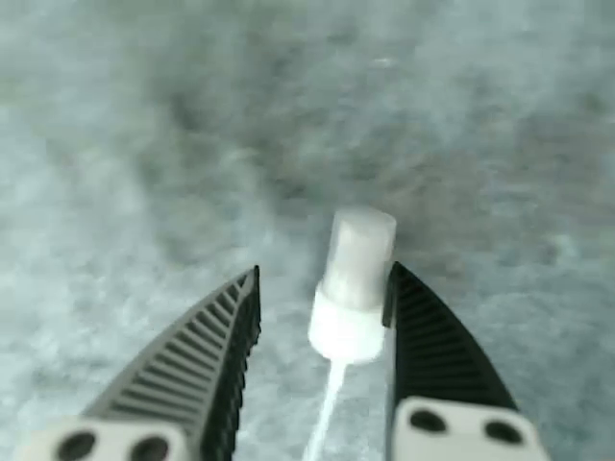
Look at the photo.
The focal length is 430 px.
Q1. I need to know: is pixel (197,255) over 20 cm from the camera?
(A) No
(B) Yes
A1. (A)

Q2. Range to pixel (382,140)?
(A) 5.9 cm
(B) 1.4 cm
(C) 2.9 cm
(D) 12.2 cm
A2. (D)

Q3. Would you say pixel (573,159) is behind pixel (82,316), depth-wise, from the camera's view?
(A) No
(B) Yes
A3. (A)

Q4. How far apart, point to point, are pixel (578,301) and pixel (611,371)?
(A) 2.9 cm
(B) 5.4 cm
(C) 9.9 cm
A4. (A)

Q5. From the camera, how far is pixel (611,371)?
(A) 54.1 cm
(B) 14.0 cm
(C) 27.5 cm
A5. (B)

